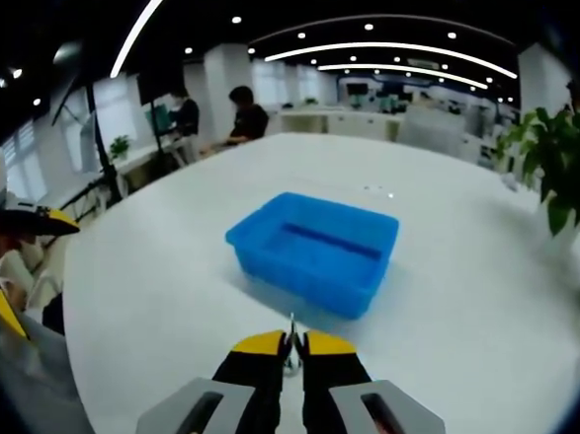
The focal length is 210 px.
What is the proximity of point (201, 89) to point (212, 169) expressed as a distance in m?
4.341

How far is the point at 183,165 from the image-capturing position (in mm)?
2047

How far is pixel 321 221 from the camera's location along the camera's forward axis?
11.32 inches

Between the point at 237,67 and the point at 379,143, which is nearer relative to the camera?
the point at 379,143

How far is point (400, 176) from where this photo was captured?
0.484 metres

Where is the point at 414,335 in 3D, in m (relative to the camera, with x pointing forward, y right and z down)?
(0.152, 0.121, 0.114)

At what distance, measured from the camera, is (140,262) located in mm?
279

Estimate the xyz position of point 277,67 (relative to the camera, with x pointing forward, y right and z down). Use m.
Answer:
(4.492, -0.347, -3.955)

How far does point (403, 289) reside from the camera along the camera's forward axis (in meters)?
0.203

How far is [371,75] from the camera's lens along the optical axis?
176.80 inches

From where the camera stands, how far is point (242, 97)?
1.726 metres

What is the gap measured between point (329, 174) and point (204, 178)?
14.51 inches

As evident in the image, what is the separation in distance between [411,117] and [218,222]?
4.367 feet

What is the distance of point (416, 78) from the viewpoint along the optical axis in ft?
12.490

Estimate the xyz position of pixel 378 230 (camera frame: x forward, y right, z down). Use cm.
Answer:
(24.1, 10.9, 1.6)

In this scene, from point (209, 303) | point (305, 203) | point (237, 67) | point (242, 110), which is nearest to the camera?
point (209, 303)

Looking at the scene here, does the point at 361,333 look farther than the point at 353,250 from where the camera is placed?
No

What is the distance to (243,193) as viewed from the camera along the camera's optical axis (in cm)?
45.3

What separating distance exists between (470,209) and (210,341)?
51.5 cm

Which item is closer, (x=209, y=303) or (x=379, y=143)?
(x=209, y=303)

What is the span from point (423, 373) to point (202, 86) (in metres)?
5.076

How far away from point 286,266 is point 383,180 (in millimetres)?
371

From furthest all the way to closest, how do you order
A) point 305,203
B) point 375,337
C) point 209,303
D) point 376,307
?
point 305,203 → point 209,303 → point 376,307 → point 375,337
